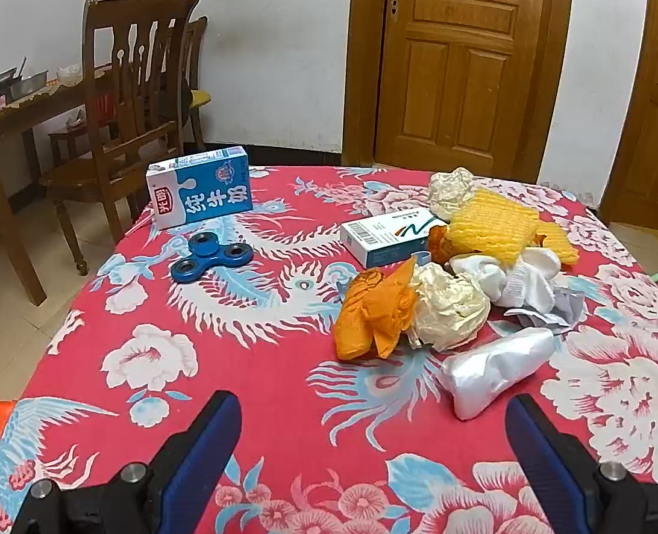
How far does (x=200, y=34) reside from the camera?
1.733m

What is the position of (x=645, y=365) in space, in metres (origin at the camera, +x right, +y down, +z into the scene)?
(0.240, 0.072, 0.199)

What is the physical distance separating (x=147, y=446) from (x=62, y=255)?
5.564 ft

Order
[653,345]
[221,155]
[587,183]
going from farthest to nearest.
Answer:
1. [587,183]
2. [221,155]
3. [653,345]

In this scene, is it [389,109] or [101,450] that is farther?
[389,109]

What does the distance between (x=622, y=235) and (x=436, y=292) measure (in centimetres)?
201.1

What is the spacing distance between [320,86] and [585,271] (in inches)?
67.91

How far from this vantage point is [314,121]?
6.078 feet

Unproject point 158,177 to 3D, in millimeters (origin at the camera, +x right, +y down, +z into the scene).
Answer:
(-173, -92, 339)

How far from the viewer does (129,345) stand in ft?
0.773

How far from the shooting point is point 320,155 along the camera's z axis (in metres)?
1.942

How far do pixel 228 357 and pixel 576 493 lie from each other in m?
0.210

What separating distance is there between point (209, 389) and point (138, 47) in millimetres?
1021

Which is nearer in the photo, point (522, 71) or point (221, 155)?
point (221, 155)

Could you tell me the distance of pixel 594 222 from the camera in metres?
0.397

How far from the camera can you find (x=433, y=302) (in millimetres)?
205

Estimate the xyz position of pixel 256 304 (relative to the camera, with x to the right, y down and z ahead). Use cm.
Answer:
(-5.3, 2.7, 27.0)

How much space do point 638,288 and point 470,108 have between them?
172.0 cm

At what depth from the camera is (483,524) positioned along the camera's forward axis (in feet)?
0.434

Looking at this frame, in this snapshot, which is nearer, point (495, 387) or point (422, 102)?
point (495, 387)

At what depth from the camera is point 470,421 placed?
183 mm

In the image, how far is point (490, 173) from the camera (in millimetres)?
1832

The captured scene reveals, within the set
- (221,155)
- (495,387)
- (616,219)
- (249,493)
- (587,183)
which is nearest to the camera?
(249,493)
